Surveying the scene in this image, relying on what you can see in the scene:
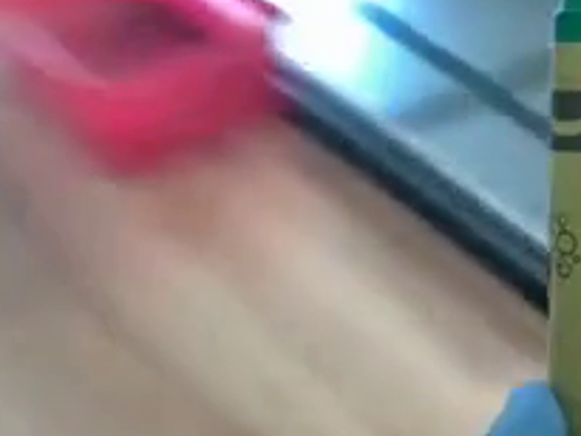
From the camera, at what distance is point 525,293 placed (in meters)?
0.386

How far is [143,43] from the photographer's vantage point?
53.9cm

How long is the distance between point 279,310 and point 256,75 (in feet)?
0.437

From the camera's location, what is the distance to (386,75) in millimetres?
2143

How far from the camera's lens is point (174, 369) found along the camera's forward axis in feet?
1.210

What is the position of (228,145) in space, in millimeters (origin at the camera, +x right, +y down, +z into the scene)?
(-28, -35, 480)

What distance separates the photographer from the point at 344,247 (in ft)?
1.377

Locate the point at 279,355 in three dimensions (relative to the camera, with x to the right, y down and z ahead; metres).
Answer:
(-0.003, 0.054, 0.371)

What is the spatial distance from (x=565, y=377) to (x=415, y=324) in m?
0.288

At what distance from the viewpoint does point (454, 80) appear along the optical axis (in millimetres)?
2121

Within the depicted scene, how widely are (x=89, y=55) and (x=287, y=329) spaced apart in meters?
0.222

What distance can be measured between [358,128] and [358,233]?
2.45 inches

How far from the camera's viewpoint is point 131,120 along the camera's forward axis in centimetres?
44.4

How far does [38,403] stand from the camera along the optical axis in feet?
1.178

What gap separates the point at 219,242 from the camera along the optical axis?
42.4 cm

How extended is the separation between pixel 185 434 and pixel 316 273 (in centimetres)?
9.5

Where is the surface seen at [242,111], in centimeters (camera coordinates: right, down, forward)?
(-2.1, -5.2, 48.0)

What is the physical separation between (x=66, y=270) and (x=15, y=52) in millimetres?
122
